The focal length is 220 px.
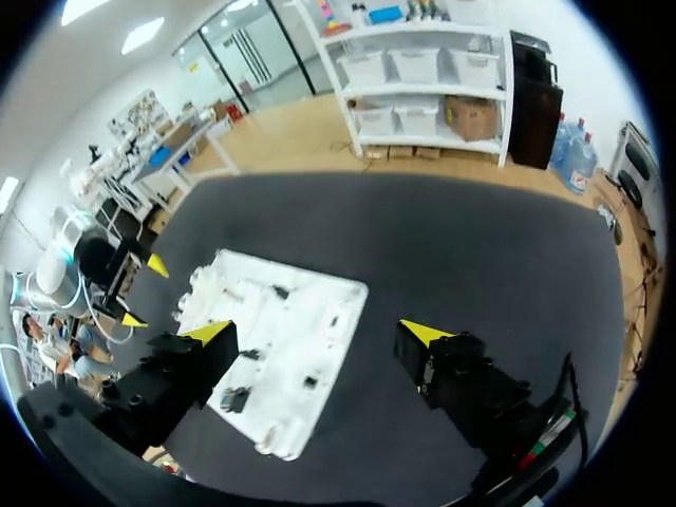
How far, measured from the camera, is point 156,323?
0.374 meters

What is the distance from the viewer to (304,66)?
221.5cm

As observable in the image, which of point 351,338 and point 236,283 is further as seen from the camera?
point 236,283

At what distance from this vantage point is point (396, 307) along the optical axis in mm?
250

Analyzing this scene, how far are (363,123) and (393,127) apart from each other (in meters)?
0.203

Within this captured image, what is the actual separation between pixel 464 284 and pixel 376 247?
0.129 meters

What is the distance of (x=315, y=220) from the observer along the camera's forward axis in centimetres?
37.1

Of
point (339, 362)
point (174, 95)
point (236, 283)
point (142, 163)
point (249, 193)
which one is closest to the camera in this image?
point (339, 362)

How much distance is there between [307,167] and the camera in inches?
64.86

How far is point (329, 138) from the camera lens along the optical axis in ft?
5.852

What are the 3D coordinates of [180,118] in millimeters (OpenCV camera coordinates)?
(-2299, -2027, 2524)

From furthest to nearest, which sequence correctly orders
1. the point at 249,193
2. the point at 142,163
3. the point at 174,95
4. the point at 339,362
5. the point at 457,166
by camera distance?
the point at 174,95, the point at 142,163, the point at 457,166, the point at 249,193, the point at 339,362

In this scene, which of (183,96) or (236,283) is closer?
(236,283)

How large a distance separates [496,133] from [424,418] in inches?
63.08

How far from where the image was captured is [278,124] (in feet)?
7.753

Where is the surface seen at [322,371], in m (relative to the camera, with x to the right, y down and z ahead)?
(-0.004, 0.142, 0.229)

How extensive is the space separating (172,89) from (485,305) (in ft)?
14.270

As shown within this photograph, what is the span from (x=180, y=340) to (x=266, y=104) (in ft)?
12.250

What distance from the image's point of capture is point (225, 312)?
323mm

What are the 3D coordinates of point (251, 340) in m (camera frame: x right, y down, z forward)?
(-0.103, 0.130, 0.280)

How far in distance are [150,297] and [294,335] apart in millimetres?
442

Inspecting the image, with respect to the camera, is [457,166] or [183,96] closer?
[457,166]

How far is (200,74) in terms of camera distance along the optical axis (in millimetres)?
2411
